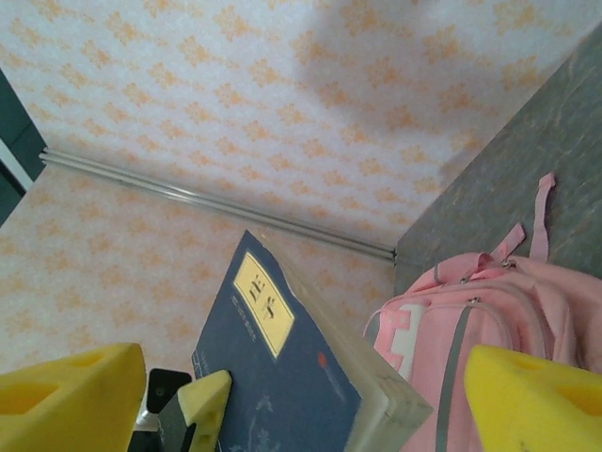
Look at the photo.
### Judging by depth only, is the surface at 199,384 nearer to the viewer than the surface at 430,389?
yes

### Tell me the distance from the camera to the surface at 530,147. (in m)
0.518

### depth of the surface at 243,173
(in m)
0.873

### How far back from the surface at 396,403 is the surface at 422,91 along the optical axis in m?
0.437

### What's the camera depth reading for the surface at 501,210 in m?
0.541

